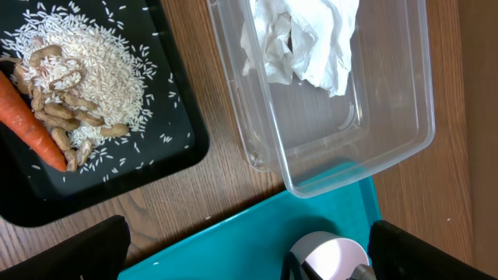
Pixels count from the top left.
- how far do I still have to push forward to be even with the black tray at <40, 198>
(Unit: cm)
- Close to 12.6 cm.
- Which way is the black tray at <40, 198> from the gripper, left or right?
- I'd say left.
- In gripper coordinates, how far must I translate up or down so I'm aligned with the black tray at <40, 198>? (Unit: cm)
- The gripper should go 8.9 cm down.
